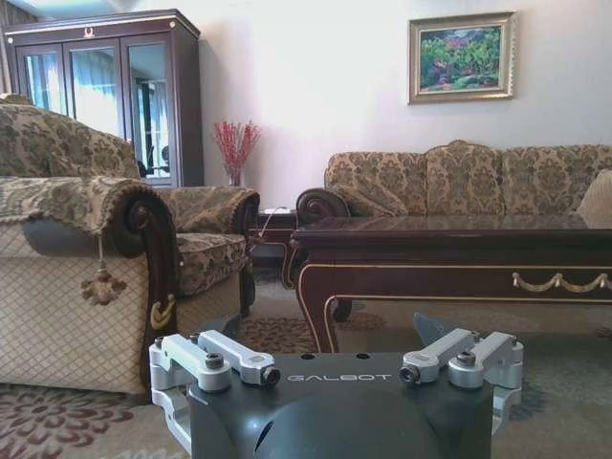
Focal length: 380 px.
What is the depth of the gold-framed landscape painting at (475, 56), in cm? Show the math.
Real size ≈ 77.2 cm
Edge pixels: (410, 60), (515, 54)
Size in the image = sqrt((515 - 410)^2 + (60 - 54)^2) = 105 px
Depth = focal length * real size / size in the image = 380 * 77.2 / 105 = 279.4 cm
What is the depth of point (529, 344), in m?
1.49
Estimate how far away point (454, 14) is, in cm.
288.4
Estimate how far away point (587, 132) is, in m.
2.80
